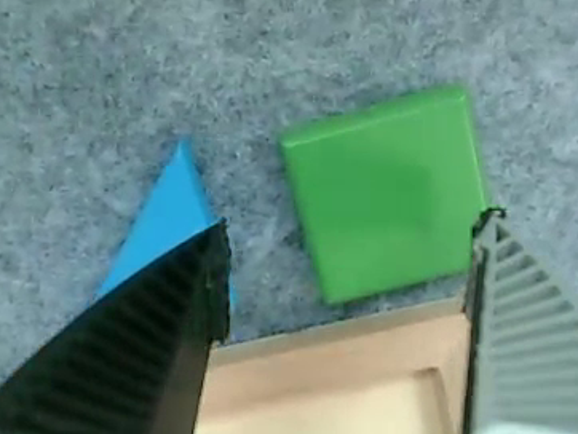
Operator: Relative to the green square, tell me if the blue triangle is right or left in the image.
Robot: left
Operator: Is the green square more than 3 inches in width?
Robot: no
